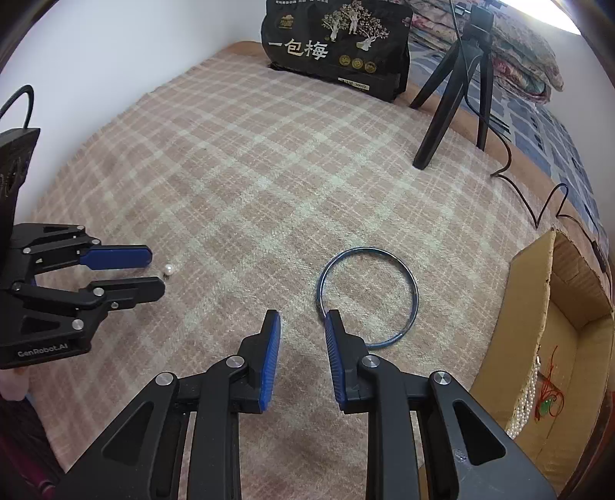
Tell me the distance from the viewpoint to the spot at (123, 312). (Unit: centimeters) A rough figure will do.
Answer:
Maybe 15 cm.
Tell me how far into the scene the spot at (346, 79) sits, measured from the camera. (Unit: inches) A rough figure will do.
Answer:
It's roughly 10 in from the lens.
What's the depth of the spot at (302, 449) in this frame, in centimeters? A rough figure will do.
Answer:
11 cm or so.
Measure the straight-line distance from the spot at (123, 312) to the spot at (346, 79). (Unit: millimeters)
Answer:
The distance is about 375 mm.
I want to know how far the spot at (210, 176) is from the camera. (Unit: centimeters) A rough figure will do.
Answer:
20 cm.
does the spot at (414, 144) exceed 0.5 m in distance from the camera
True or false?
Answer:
false
